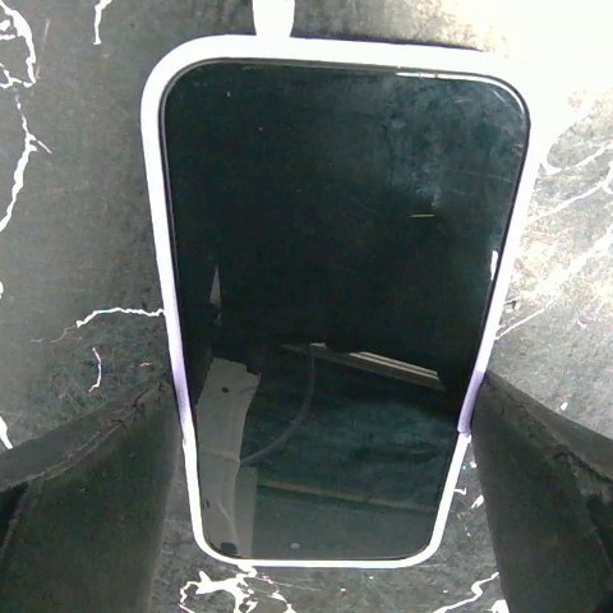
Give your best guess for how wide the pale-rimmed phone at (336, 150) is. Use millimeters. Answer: Approximately 77 millimeters
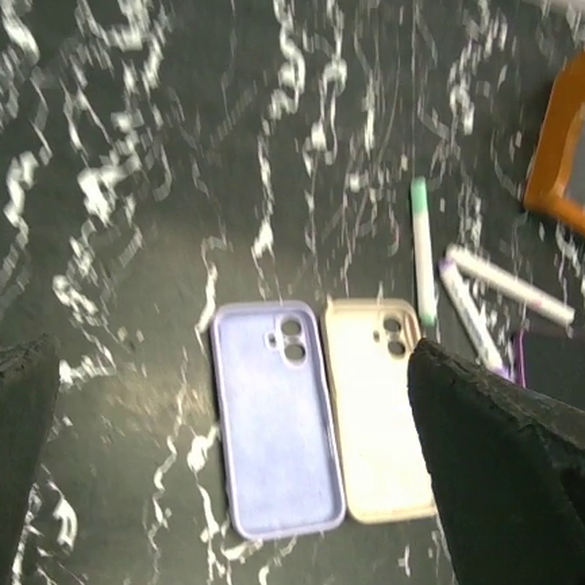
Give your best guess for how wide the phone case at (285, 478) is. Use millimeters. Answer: Approximately 77 millimeters
